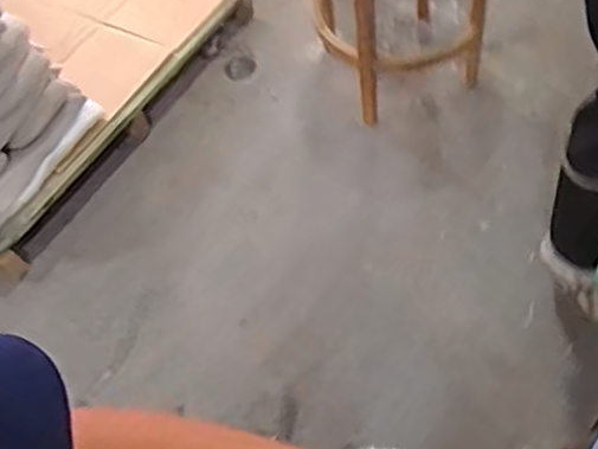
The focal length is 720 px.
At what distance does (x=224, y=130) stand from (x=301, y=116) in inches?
8.62

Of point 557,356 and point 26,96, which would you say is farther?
point 26,96

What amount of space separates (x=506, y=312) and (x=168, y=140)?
1015 millimetres

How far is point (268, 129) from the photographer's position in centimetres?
202.0

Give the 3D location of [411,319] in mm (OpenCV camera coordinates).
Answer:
(248, 205, 1559)

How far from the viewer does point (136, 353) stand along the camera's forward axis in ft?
5.361

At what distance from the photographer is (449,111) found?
188.6cm

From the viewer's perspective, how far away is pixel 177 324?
1.656m

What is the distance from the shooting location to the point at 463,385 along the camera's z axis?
4.963 feet

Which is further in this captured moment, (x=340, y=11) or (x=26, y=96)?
(x=340, y=11)

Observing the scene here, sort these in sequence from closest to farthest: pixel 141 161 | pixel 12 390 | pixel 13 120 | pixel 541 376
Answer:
pixel 12 390, pixel 541 376, pixel 13 120, pixel 141 161

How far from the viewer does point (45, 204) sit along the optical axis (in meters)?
1.833

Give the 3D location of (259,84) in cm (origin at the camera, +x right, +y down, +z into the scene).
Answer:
(-10.9, -40.6, 208.4)

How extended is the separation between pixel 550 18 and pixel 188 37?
1.067 metres

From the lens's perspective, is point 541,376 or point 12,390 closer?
point 12,390

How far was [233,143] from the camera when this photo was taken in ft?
6.572

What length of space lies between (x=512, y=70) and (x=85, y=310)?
128.1 centimetres

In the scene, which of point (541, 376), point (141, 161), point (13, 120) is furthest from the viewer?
point (141, 161)

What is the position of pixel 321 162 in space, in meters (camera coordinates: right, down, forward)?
(0.066, -0.172, 1.988)

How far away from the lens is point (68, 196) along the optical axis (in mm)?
1873

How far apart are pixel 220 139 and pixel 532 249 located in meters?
0.892

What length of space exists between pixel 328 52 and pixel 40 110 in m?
0.805

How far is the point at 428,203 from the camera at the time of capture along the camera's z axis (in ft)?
5.699
